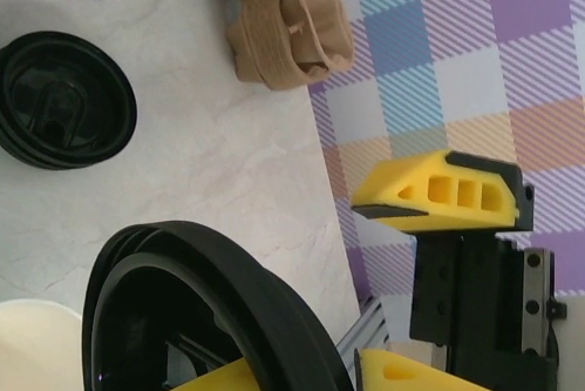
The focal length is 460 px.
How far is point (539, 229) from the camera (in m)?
0.64
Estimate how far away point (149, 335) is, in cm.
11.5
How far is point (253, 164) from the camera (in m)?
0.53
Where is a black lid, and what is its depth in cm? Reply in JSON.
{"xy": [56, 102], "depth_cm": 30.8}
